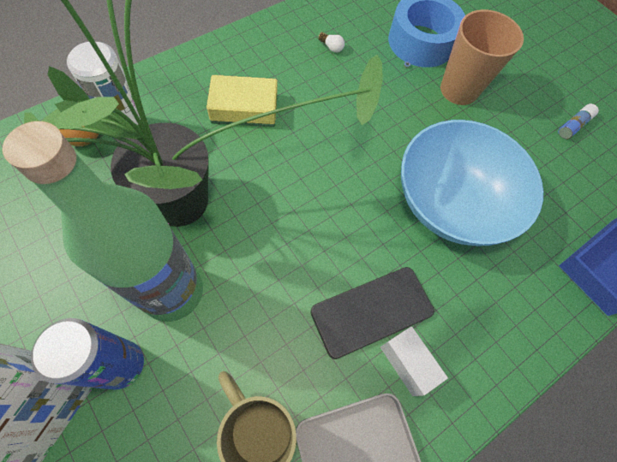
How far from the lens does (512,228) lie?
515mm

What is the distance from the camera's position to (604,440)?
1.181 m

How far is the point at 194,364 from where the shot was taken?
0.463 metres

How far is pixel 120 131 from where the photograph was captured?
0.406 meters

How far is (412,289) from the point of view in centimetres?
50.5

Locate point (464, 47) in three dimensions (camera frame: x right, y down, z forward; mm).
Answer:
(209, -247, 549)

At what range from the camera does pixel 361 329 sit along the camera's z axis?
0.482 meters

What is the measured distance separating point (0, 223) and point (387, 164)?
1.695 feet

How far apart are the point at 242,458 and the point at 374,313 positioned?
0.696 feet

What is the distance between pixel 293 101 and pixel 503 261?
37.6 cm

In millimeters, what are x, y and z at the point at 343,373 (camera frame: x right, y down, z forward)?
(40, 164, 469)

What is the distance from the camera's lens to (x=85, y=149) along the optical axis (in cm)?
56.6

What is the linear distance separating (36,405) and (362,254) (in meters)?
0.375

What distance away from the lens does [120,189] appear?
0.300m

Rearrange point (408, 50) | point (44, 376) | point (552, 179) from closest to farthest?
point (44, 376)
point (552, 179)
point (408, 50)

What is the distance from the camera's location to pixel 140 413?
44.0 centimetres

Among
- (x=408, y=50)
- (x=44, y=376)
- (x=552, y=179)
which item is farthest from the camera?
(x=408, y=50)

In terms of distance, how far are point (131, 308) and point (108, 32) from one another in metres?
1.637

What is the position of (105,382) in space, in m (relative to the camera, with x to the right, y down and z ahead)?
(-0.193, 0.145, 0.388)

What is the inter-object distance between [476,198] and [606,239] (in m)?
0.180

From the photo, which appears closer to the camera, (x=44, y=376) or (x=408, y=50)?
(x=44, y=376)
